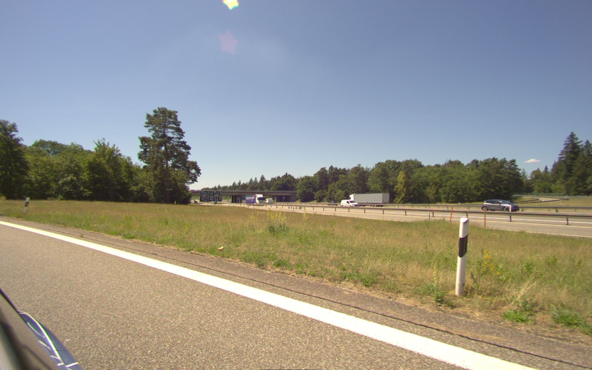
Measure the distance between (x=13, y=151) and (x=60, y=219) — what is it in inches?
1450

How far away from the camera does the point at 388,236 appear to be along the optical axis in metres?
10.1

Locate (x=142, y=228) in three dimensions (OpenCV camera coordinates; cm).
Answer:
(-500, 146, 1036)

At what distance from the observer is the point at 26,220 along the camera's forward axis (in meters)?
14.7

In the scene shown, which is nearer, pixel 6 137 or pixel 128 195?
pixel 6 137

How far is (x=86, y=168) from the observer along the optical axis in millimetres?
48404

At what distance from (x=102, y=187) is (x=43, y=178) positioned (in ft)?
27.0

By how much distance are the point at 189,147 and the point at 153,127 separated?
22.3 ft

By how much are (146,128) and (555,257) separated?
58.6 m

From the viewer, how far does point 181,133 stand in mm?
55193

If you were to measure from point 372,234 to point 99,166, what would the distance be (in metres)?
51.0

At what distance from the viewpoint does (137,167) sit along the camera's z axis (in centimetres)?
5845

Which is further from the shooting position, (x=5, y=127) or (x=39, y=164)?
(x=39, y=164)

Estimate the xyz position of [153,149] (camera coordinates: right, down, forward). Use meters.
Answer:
(-23.77, -5.78, 53.16)

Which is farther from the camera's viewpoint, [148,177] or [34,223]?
[148,177]

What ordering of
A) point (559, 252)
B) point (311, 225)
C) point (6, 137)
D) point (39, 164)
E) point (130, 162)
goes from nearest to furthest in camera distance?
point (559, 252)
point (311, 225)
point (6, 137)
point (39, 164)
point (130, 162)

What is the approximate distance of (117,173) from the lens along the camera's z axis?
171 feet

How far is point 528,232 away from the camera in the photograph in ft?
54.6

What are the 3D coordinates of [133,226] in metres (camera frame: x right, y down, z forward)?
(-5.63, 1.46, 10.95)

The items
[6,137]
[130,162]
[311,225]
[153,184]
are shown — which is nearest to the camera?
[311,225]

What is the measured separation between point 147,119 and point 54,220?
149ft

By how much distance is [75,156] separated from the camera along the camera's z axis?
53.2m

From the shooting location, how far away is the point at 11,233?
395 inches
